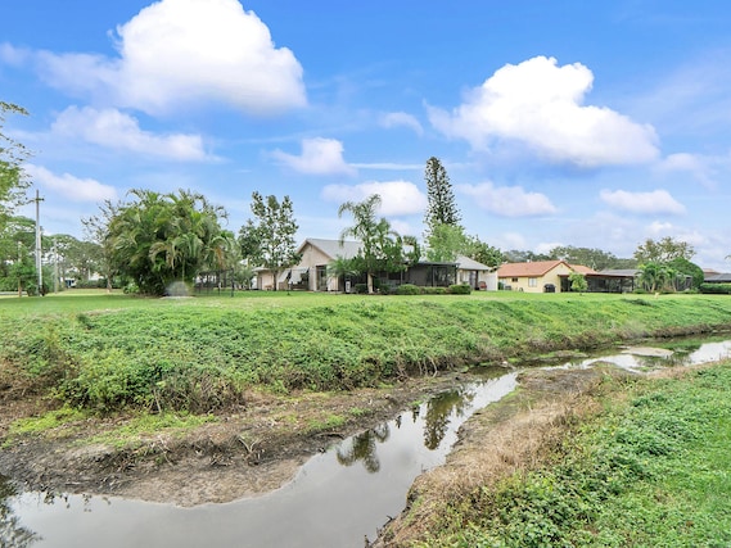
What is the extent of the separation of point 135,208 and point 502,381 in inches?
777

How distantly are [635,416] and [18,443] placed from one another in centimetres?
982

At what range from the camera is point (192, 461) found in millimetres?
6421

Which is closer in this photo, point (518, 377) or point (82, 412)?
point (82, 412)

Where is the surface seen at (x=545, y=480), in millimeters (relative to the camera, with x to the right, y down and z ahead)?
(1854, 2133, 4350)

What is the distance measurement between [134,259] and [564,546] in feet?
72.3

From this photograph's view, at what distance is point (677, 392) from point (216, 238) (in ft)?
66.3

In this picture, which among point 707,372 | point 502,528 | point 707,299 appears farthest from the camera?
point 707,299

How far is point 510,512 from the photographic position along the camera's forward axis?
3933 millimetres

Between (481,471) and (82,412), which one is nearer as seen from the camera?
(481,471)

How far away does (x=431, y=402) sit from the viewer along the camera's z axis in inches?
387

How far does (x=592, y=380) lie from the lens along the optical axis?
10110mm

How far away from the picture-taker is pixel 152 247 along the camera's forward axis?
20.2 metres

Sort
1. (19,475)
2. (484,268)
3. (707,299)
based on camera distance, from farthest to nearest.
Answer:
(484,268)
(707,299)
(19,475)

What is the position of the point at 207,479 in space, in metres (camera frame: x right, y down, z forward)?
(-2.23, 2.90, 5.94)

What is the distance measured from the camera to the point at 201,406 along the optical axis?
26.8ft

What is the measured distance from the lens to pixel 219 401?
328 inches

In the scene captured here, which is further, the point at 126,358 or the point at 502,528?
the point at 126,358

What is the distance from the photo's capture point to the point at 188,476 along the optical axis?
19.7 ft

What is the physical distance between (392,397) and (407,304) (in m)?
6.81

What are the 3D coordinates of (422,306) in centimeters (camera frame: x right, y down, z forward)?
(220, 126, 1644)

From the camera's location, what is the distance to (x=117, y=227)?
72.5ft

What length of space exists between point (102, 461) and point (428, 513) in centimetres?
498
